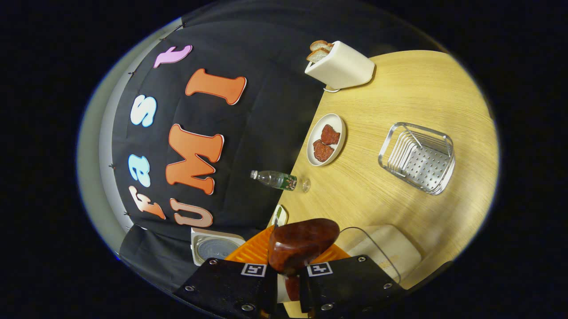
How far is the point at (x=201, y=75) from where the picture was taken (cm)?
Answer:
46.6
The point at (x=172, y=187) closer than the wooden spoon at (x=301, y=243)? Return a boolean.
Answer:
False
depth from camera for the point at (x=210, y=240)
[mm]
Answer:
383
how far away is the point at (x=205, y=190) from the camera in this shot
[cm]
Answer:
68.3
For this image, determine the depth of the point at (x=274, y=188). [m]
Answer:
0.779
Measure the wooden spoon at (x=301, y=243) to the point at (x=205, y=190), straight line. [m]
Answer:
0.775
